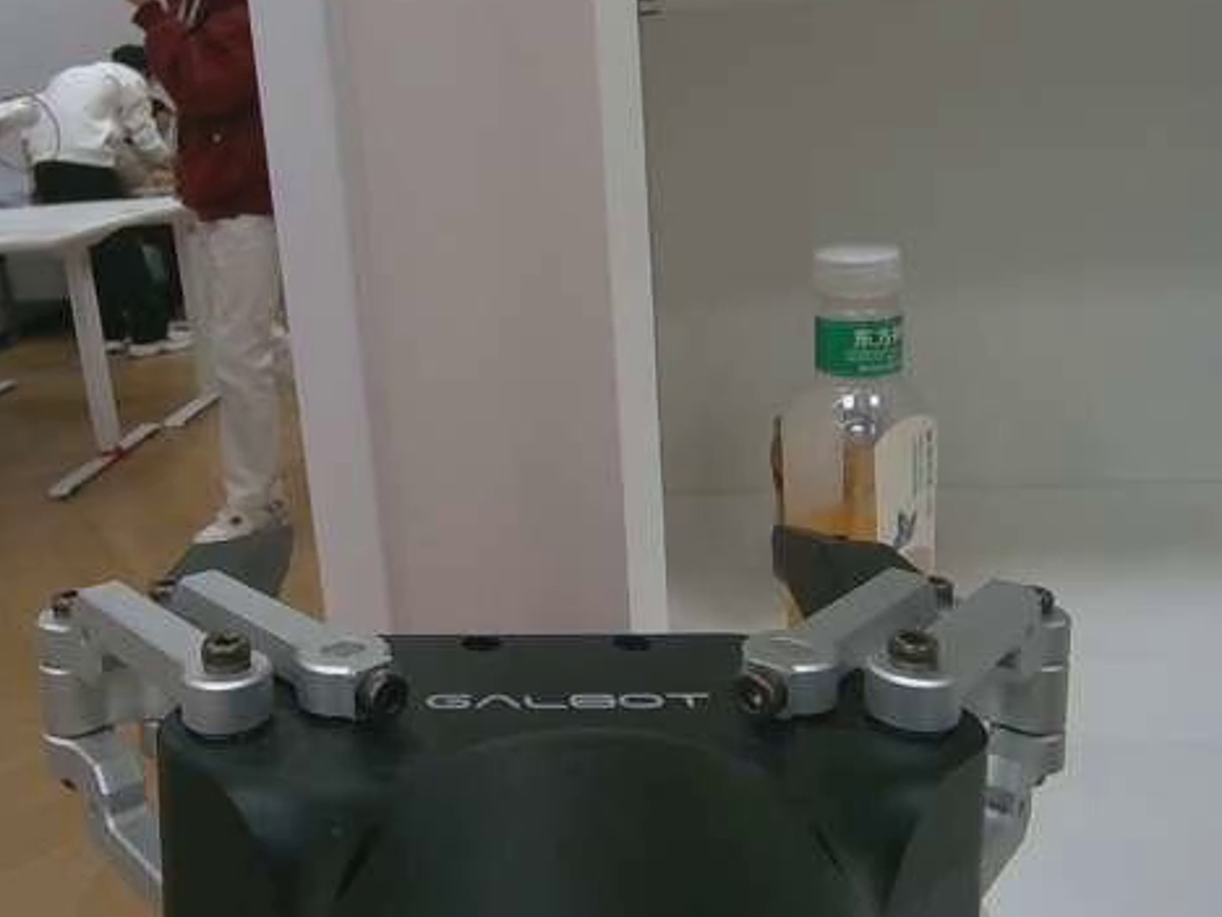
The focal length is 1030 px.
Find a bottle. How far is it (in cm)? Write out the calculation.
Pixel: (857, 437)
Endpoints: (787, 408), (925, 408)
Apparent size = 925 - 787 = 138 px
True size ≈ 6.2 cm
Distance = focal length * true size / apparent size = 1030 * 6.2 / 138 = 46.3 cm
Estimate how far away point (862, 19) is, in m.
0.636
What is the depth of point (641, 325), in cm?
45.5
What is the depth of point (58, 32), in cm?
537.8
